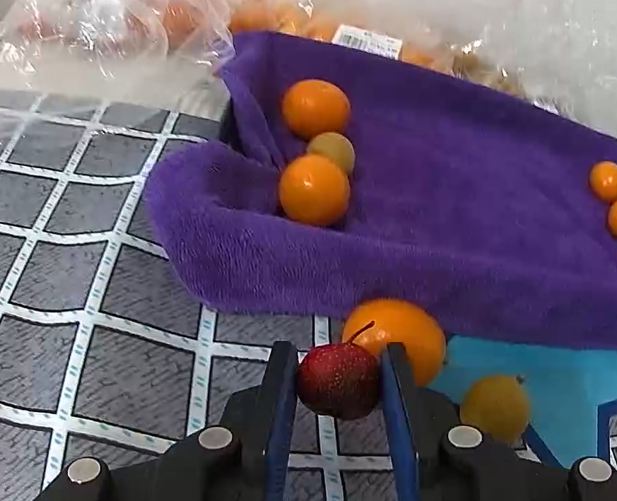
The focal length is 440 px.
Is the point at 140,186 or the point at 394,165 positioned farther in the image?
the point at 394,165

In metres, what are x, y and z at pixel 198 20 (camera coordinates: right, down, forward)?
(-0.079, -0.160, 0.266)

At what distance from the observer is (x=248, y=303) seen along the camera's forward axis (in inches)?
6.07

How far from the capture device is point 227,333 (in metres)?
0.15

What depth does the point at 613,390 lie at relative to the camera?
164 millimetres

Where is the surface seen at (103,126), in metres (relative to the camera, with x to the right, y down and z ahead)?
(-0.113, -0.066, 0.211)

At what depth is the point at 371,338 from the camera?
13.7 cm

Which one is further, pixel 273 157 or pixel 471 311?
pixel 273 157

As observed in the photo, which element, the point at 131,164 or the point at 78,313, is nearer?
the point at 78,313

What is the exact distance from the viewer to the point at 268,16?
1.111 feet

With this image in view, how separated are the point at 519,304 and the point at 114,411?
152 millimetres

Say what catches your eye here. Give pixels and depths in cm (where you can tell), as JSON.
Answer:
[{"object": "small red fruit", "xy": [338, 380], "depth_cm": 10.8}, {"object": "yellowish fruit", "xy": [495, 408], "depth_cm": 12.7}, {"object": "purple towel tray", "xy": [451, 248]}]

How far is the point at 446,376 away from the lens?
156 millimetres

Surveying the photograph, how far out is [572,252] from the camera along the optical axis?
0.740ft

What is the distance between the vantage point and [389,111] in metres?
0.29

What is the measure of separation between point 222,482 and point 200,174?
10.6cm
